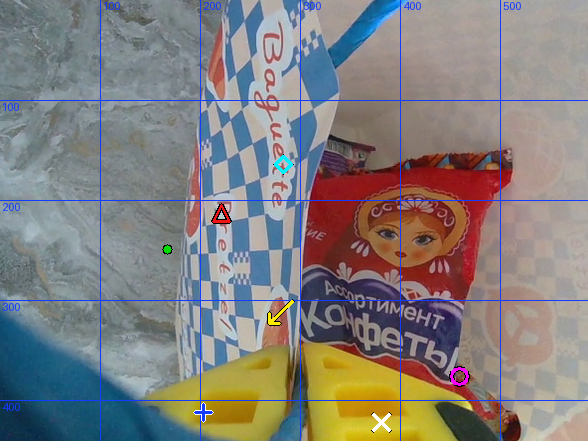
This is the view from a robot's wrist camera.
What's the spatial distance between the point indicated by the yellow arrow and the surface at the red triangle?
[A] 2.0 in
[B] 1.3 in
A
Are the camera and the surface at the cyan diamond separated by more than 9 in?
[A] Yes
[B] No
B
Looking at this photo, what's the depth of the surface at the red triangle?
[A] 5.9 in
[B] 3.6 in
A
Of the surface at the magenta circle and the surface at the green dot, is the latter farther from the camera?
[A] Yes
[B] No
A
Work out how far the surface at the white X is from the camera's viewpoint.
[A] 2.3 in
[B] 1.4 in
A
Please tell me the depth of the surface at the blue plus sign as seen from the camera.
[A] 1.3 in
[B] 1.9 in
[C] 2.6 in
C
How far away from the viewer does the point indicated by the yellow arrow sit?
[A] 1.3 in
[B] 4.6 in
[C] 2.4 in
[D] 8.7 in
B
